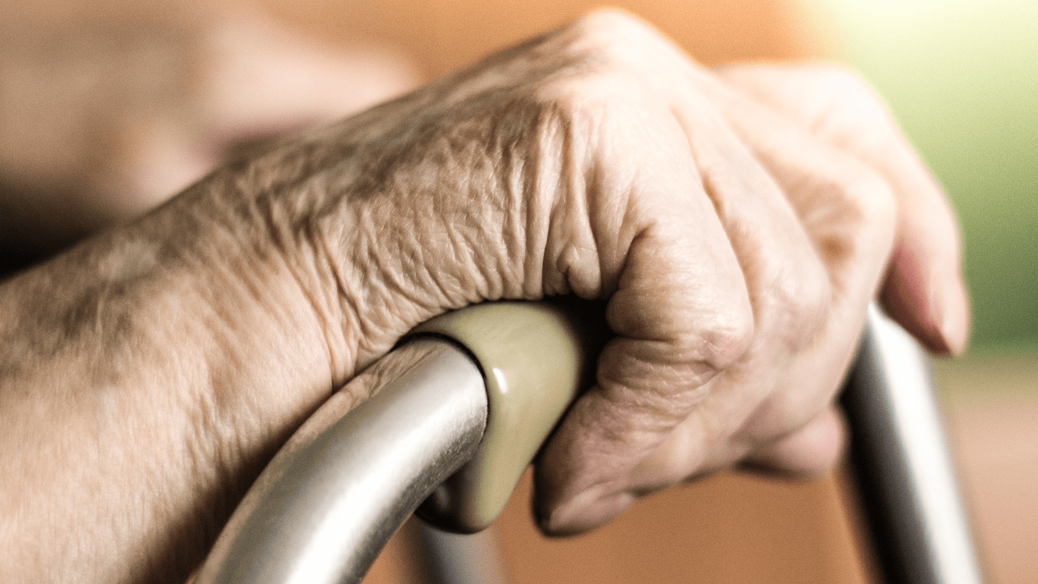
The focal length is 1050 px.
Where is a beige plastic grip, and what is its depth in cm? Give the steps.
Location: (515, 393)
Opposite edges: (456, 532), (552, 301)
Size in pixels = √((552 − 456)² + (532 − 301)²) = 250 px
Actual size ≈ 4.2 cm
Depth = focal length × actual size ÷ size in pixels = 1050 × 4.2 ÷ 250 = 17.6 cm
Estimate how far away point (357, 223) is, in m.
0.19
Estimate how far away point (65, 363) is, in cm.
19.2
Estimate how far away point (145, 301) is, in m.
0.20
